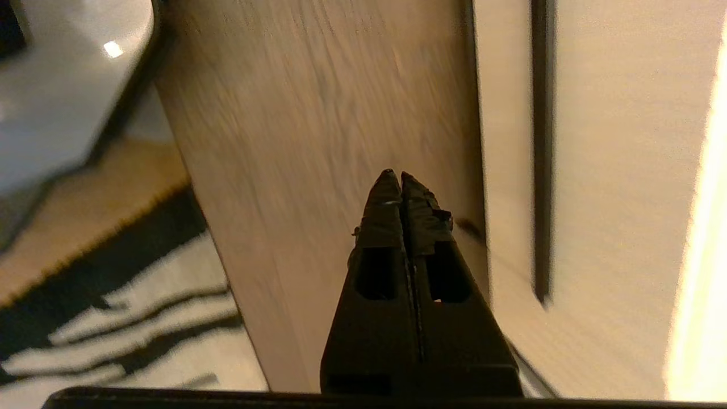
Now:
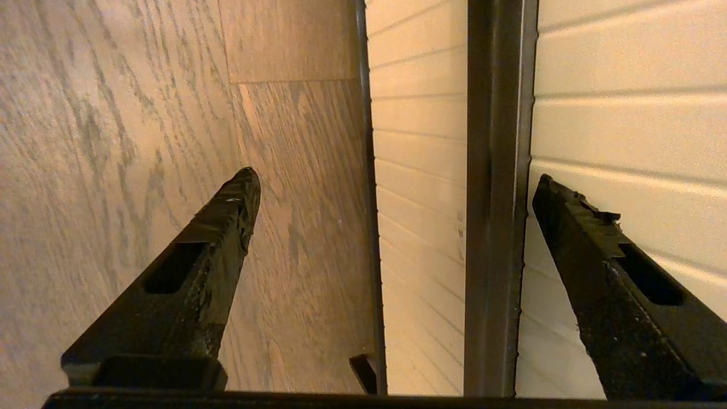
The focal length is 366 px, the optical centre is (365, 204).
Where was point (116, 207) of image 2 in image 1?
[327, 128]
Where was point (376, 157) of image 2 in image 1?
[476, 81]
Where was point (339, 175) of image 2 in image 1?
[444, 103]
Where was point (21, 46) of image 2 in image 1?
[288, 45]
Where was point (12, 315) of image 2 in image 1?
[282, 189]
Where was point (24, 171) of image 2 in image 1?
[288, 111]
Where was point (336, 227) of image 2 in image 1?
[443, 137]
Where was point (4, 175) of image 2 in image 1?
[280, 113]
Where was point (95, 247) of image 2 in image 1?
[318, 151]
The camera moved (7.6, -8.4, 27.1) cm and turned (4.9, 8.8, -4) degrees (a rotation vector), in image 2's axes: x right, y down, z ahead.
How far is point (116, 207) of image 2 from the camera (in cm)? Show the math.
Match in image 1: (327, 128)
Lens distortion: small
Without the rotation = (327, 128) rotated by (-4.9, -8.8, 4) degrees = (274, 154)
Disparity in x = 274 - 116 = 158 px
Pixels from centre = 274 - 365 = -91 px
Depth = (focal length * move right - pixels from centre * move ahead) / disparity = (366 * 7.6 - (-91) * 27.1) / 158 = (2781.6 - (-2466.1)) / 158 = 5247.7 / 158 = 33.2 cm
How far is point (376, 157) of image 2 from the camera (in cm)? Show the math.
Match in image 1: (476, 81)
Lens distortion: small
Without the rotation = (476, 81) rotated by (-4.9, -8.8, 4) degrees = (422, 124)
Disparity in x = 422 - 376 = 46 px
Pixels from centre = 422 - 365 = 57 px
Depth = (focal length * move right - pixels from centre * move ahead) / disparity = (366 * 7.6 - 57 * 27.1) / 46 = (2781.6 - 1544.7) / 46 = 1236.9 / 46 = 26.9 cm
